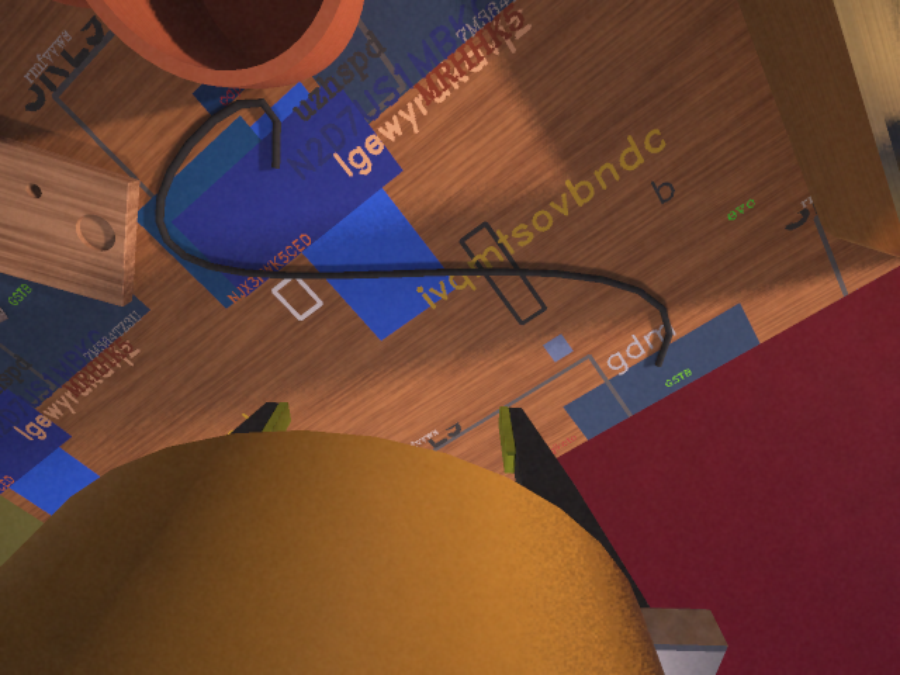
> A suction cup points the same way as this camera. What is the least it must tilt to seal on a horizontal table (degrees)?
26
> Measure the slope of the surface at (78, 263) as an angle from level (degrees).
0
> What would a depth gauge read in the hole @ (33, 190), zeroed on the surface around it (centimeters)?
0.5
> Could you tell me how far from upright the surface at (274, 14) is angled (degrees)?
90
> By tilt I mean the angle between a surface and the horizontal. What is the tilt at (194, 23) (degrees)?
80
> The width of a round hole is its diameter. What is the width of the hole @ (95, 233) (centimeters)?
1.9
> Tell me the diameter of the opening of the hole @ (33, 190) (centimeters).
0.7
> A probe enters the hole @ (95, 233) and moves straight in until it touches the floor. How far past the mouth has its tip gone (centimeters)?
0.3
